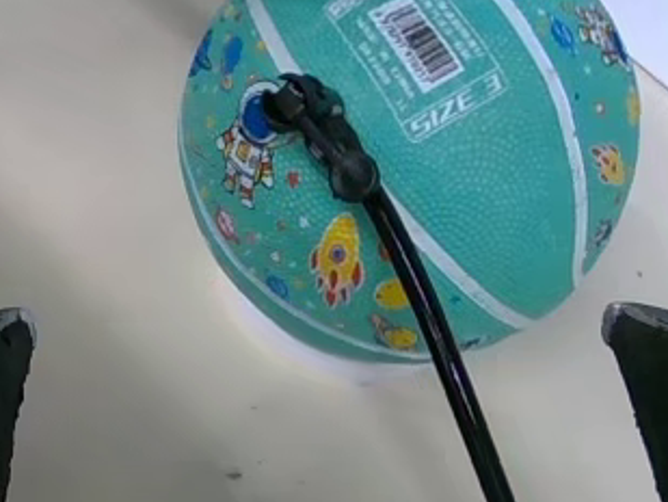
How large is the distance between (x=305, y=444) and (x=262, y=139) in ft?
0.389

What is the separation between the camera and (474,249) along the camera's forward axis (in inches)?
11.01

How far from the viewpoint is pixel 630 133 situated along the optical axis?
0.315 m

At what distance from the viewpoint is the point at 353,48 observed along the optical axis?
268 millimetres

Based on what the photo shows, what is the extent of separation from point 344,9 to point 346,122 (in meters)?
0.037

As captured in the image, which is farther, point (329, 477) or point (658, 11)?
point (658, 11)

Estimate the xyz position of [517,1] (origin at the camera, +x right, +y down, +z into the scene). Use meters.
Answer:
(0.057, -0.079, 0.277)

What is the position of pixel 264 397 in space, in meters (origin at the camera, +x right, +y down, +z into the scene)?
(-0.028, 0.058, 0.333)

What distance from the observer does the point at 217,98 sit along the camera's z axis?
0.983 feet

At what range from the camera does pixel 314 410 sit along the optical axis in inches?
13.18

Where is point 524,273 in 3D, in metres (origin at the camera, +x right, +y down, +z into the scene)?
(0.063, 0.008, 0.293)

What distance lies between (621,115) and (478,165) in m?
0.069

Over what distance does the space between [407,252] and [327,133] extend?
1.73 inches

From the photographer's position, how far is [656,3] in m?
0.566

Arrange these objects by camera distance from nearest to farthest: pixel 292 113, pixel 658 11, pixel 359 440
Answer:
pixel 292 113
pixel 359 440
pixel 658 11

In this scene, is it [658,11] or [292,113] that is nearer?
[292,113]

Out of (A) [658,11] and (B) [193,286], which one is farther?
(A) [658,11]

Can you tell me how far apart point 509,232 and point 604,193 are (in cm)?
4.6

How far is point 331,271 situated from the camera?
0.942 ft

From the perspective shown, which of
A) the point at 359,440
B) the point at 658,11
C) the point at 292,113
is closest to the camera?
the point at 292,113

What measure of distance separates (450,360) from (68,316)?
6.42 inches

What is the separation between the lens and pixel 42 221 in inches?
14.31

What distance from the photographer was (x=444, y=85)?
263 millimetres
